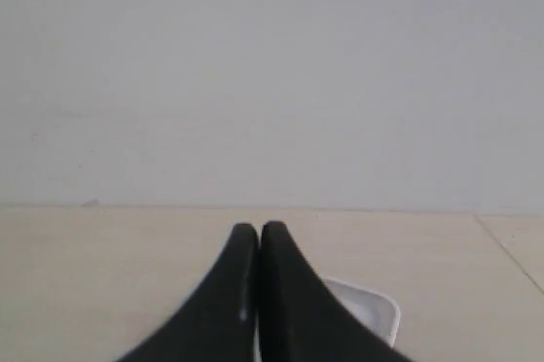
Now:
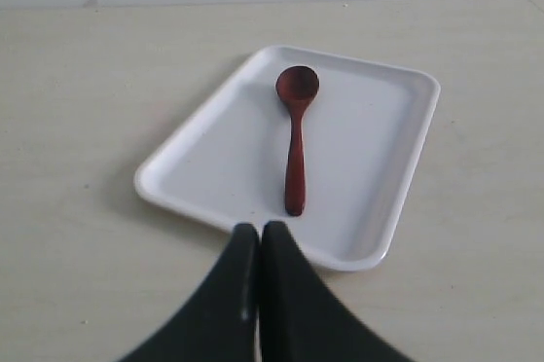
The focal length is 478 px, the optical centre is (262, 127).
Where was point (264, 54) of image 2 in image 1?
hidden
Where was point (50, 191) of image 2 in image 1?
out of view
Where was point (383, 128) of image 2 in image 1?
hidden
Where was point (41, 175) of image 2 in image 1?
out of view
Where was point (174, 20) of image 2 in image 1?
[166, 227]
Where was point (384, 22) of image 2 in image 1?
[352, 238]
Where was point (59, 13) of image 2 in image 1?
[62, 214]
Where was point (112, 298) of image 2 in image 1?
out of view
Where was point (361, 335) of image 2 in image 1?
on the gripper
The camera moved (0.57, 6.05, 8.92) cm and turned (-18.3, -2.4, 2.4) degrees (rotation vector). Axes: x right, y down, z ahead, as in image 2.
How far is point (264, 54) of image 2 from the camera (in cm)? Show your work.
In image 1: hidden, so can't triangulate
Estimated depth ~ 52.6 cm
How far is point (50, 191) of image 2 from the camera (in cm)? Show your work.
In image 1: out of view, so can't triangulate
Estimated depth ~ 37.6 cm
